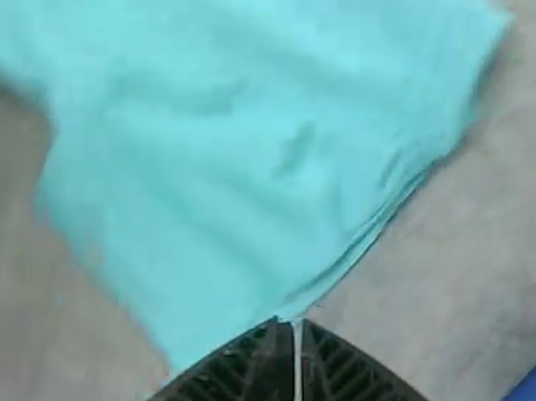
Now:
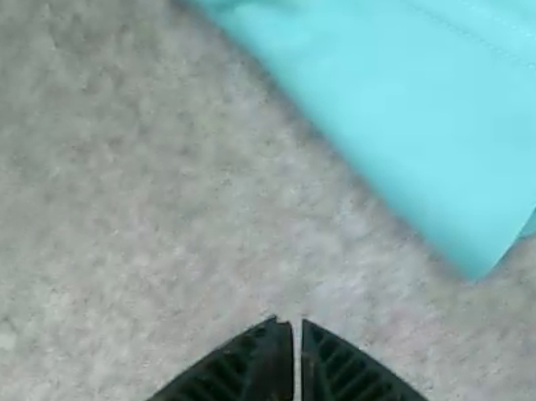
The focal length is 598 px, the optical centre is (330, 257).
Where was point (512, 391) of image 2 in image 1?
[453, 324]
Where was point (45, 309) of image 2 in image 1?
[63, 377]
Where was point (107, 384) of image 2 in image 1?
out of view
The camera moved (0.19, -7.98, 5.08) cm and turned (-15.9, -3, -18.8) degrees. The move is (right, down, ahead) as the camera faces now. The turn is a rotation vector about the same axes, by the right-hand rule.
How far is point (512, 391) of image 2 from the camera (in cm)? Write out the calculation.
In image 1: (453, 324)
Lens distortion: small
Without the rotation = (453, 324) rotated by (15.9, 3, 18.8) degrees = (484, 202)
Disparity in y = 202 - 391 = -189 px
Pixels from centre = 202 - 257 = -55 px
Depth = (focal length × move down - pixels from centre × move ahead) / disparity = (598 × (-7.98) - (-55) × 5.08) / (-189) = (-4772.04 - (-279.4)) / (-189) = -4492.64 / (-189) = 23.8 cm
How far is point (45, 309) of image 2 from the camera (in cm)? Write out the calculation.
In image 1: (63, 377)
Lens distortion: small
Without the rotation = (63, 377) rotated by (15.9, 3, 18.8) degrees = (102, 126)
Disparity in y = 126 - 309 = -183 px
Pixels from centre = 126 - 257 = -131 px
Depth = (focal length × move down - pixels from centre × move ahead) / disparity = (598 × (-7.98) - (-131) × 5.08) / (-183) = (-4772.04 - (-665.48)) / (-183) = -4106.56 / (-183) = 22.4 cm
